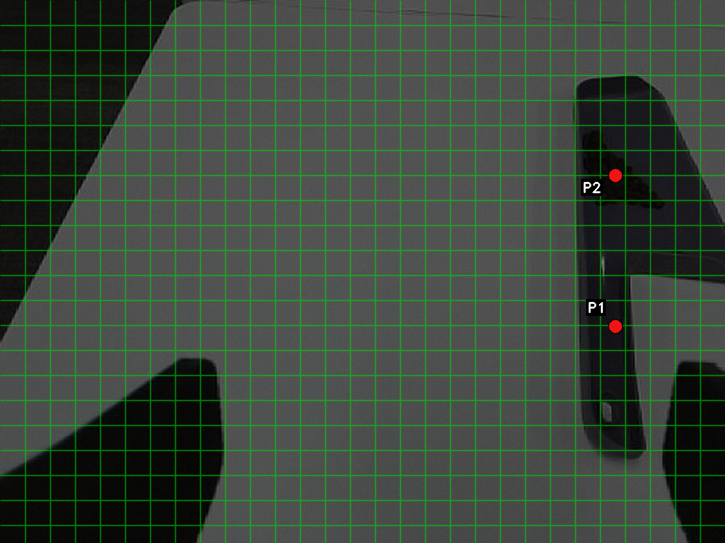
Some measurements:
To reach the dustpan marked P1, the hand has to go right.
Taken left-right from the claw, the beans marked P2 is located 12.6 cm right.
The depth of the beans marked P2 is 51.5 cm.
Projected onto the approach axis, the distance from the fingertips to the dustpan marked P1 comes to 27.5 cm.
